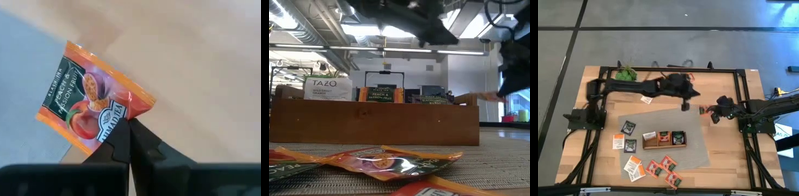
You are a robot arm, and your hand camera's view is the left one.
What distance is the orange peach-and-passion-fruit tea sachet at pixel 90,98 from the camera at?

The depth is 12.0 cm.

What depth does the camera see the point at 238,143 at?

It's about 17.7 cm away.

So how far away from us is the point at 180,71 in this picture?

The camera is 21.2 cm from the point at 180,71.

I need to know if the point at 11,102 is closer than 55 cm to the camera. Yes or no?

yes

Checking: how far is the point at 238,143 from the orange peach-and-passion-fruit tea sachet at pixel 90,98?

About 14.9 cm.

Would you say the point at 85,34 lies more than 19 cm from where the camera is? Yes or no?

yes

